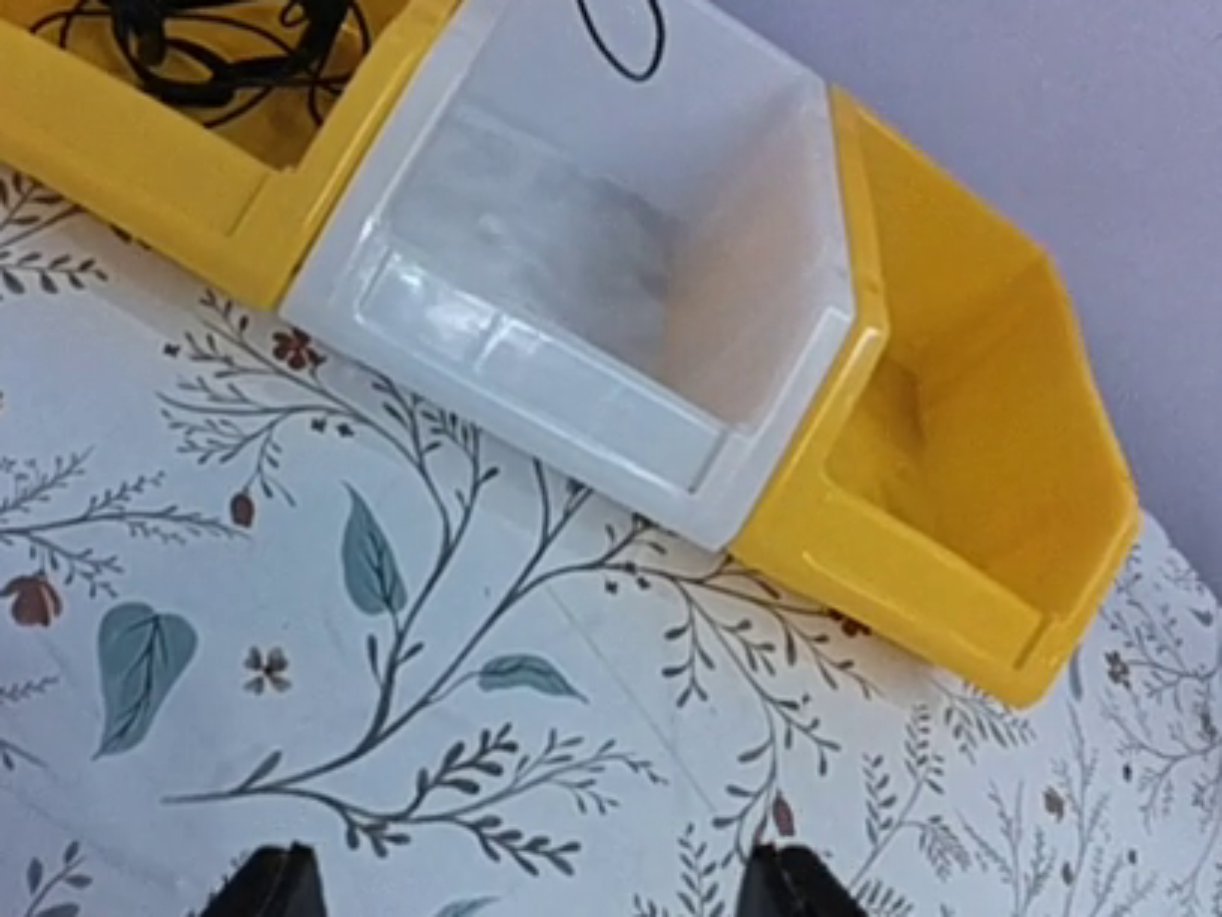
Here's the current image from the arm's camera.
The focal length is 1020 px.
depth to the yellow bin located at (229,202):
216 mm.
the white bin located at (594,262) measured width:
119 mm.
the white bin located at (594,262) depth:
338 mm.
